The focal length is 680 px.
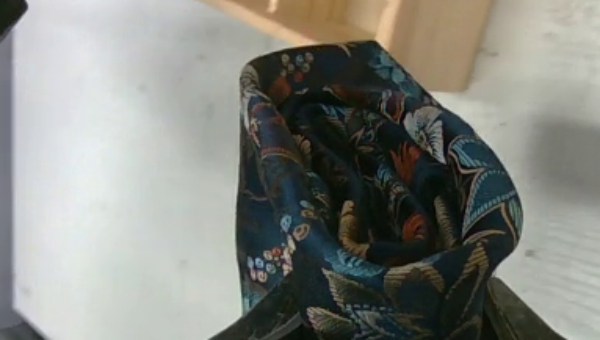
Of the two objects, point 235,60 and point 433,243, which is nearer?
point 433,243

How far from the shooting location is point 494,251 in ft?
0.32

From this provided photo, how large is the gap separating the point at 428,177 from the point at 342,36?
0.19m

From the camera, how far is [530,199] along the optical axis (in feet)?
0.84

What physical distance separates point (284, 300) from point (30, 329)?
0.61m

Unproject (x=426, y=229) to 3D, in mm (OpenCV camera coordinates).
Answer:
(22, 10, 117)

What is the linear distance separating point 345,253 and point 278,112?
3.8 centimetres

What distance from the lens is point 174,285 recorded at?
461mm

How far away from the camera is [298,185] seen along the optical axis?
0.11 m

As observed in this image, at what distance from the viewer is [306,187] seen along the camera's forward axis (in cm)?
10.9

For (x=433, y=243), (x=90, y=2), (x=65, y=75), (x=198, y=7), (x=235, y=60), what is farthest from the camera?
(x=65, y=75)

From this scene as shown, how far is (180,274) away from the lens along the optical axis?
0.45 metres

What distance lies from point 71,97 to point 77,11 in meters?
0.07

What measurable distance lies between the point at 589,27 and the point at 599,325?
4.28 inches

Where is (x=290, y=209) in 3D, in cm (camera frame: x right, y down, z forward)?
(-0.1, 0.6, 10.4)

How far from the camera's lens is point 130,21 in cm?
48.0

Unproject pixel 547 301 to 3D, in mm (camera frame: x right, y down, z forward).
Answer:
(96, 51, 251)

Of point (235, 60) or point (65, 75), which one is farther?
point (65, 75)

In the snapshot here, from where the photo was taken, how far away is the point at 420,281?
0.295 feet

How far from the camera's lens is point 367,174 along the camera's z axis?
12.7cm

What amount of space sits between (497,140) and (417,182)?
0.15m

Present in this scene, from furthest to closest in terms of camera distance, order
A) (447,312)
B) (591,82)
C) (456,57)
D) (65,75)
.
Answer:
(65,75)
(456,57)
(591,82)
(447,312)

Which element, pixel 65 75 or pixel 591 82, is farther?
pixel 65 75
